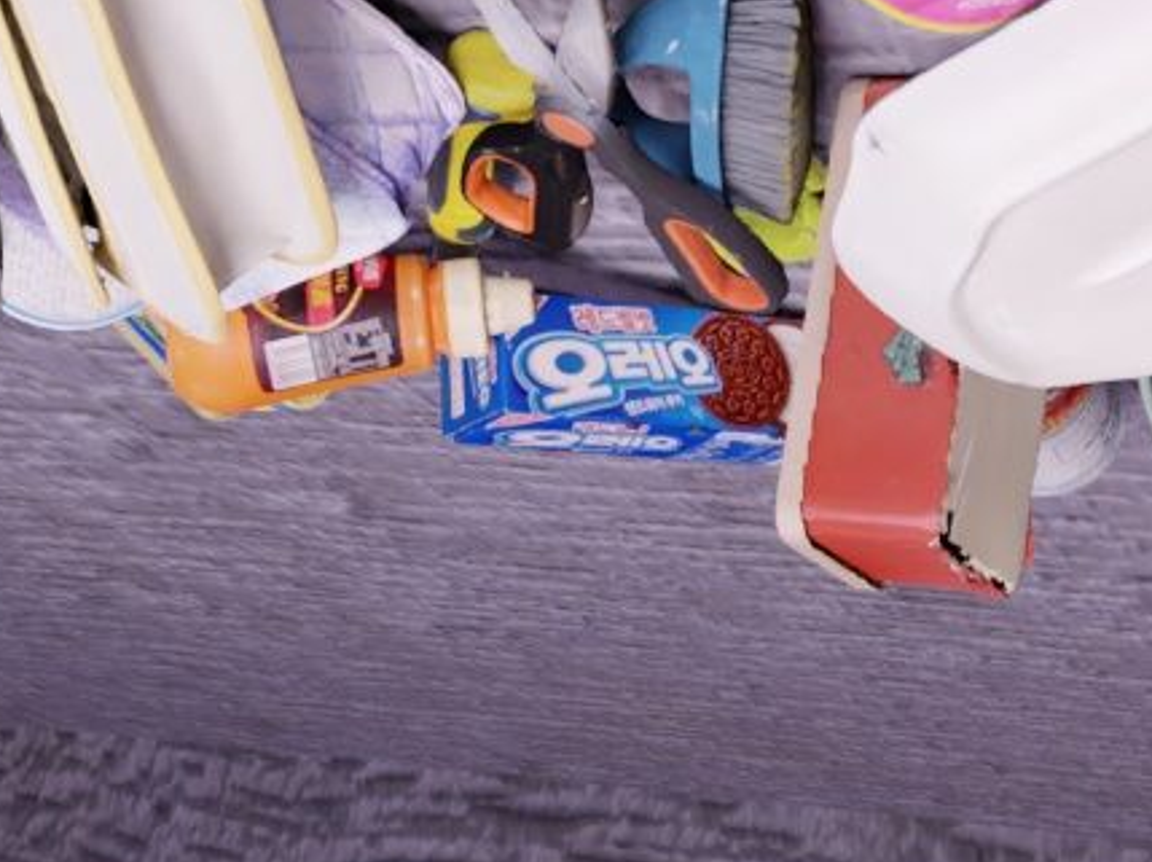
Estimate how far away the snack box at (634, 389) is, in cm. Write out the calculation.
Edge pixels: (437, 366), (788, 393)
Actual size ≈ 15.5 cm
Apparent size = √((788 − 437)² + (393 − 366)²) = 352 px
Focal length ≈ 2460 px
Depth = focal length × actual size ÷ apparent size = 2460 × 15.5 ÷ 352 = 108.3 cm
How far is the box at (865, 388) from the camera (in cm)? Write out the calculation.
Edge pixels: (898, 81), (835, 579)
Actual size ≈ 17.1 cm
Apparent size = √((898 − 835)² + (579 − 81)²) = 502 px
Depth = focal length × actual size ÷ apparent size = 2460 × 17.1 ÷ 502 = 83.8 cm
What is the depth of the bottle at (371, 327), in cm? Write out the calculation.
Edge pixels: (169, 381), (529, 280)
Actual size ≈ 15.2 cm
Apparent size = √((529 − 169)² + (381 − 280)²) = 374 px
Depth = focal length × actual size ÷ apparent size = 2460 × 15.2 ÷ 374 = 100.0 cm
